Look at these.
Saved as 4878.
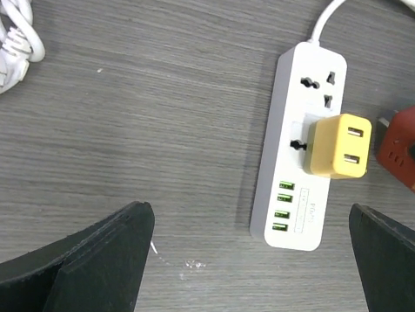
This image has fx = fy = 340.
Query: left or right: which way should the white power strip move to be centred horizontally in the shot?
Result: left
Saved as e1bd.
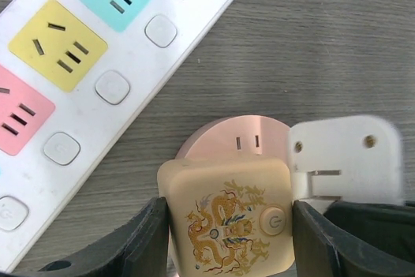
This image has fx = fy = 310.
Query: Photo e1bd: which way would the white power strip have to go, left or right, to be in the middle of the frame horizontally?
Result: right
